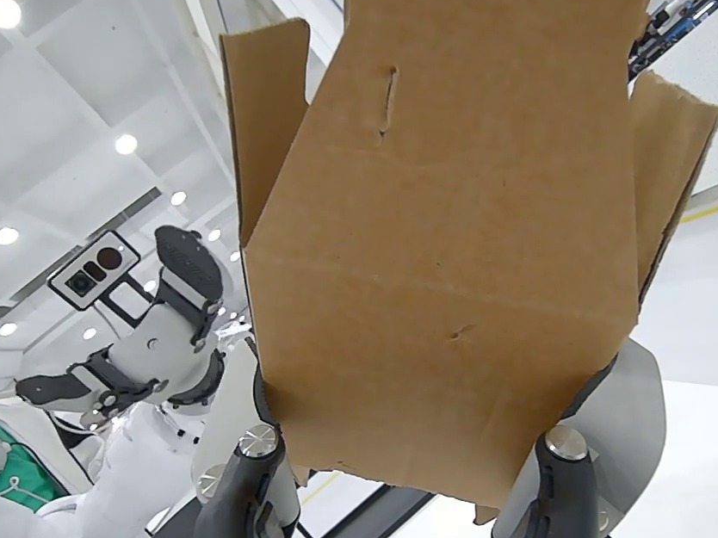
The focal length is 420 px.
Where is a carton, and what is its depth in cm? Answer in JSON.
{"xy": [456, 233], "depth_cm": 8.5}
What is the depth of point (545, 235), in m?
0.083
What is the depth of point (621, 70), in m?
0.073
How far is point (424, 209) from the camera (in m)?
0.083
